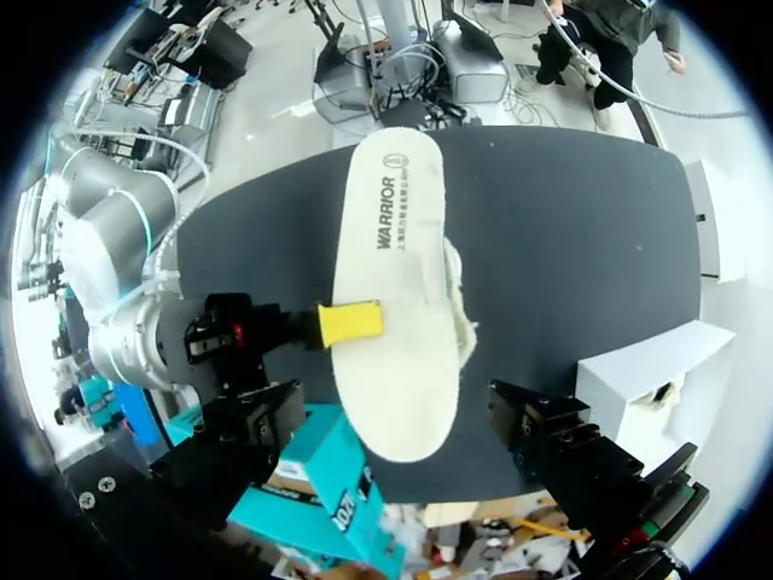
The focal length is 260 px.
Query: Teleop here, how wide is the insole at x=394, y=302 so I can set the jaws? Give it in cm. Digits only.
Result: 7.4
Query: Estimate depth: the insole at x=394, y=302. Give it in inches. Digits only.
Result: 6.3
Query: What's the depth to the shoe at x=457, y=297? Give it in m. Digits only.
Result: 0.280
